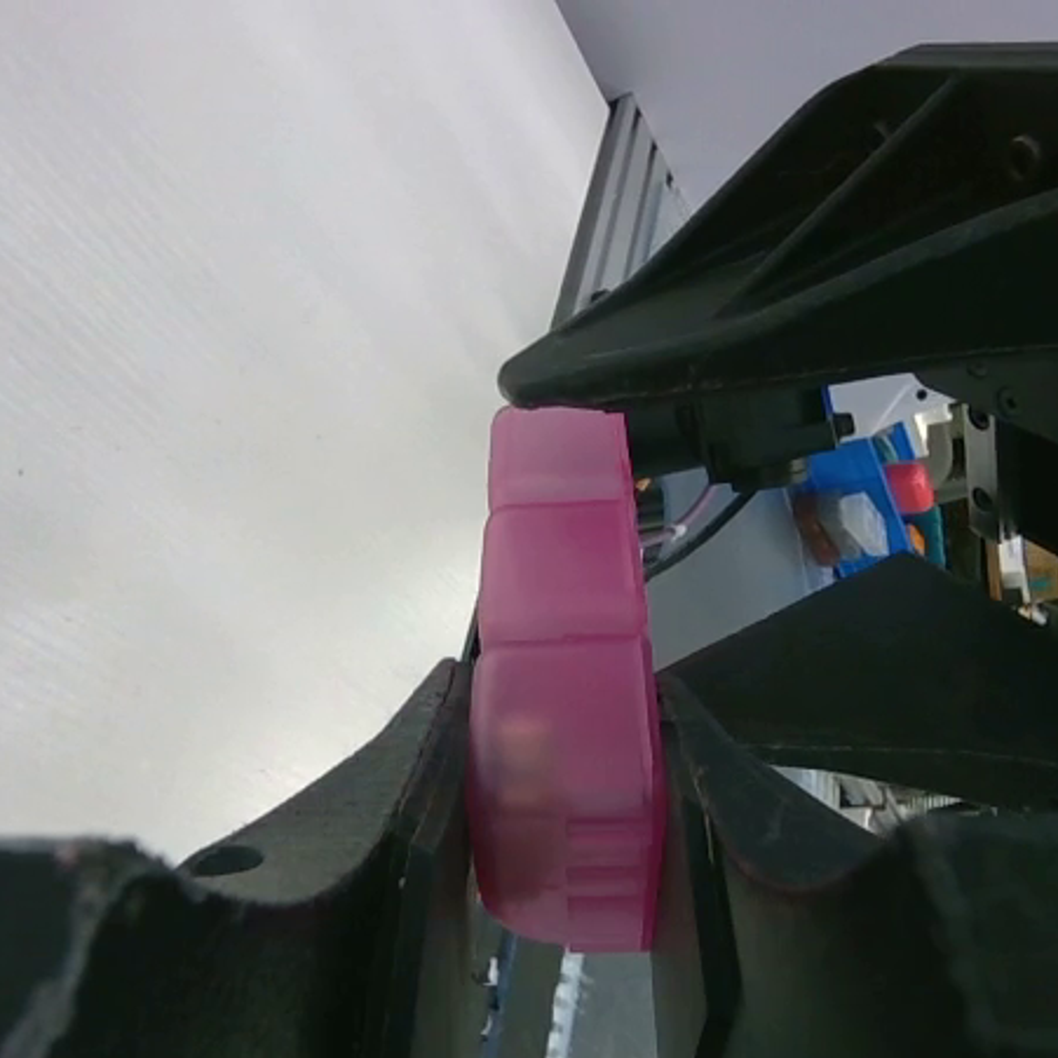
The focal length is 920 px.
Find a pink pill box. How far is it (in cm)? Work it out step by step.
Location: (564, 772)
Edges: (475, 680), (653, 680)
Size in the image = 653 - 475 = 178 px
True size ≈ 2.2 cm
Distance = focal length * true size / size in the image = 920 * 2.2 / 178 = 11.4 cm
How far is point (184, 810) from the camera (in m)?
0.280
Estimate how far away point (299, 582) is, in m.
0.335
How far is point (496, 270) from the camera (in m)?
0.491
